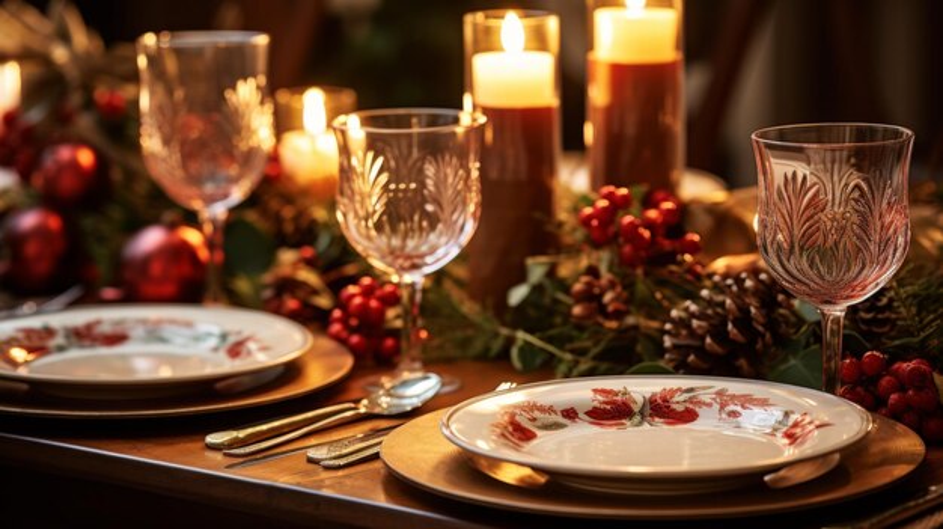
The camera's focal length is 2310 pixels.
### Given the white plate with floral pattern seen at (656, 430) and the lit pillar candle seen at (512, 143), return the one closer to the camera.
white plate with floral pattern

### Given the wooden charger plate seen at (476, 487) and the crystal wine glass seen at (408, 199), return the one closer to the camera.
wooden charger plate

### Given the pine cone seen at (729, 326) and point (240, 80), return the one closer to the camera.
pine cone seen at (729, 326)

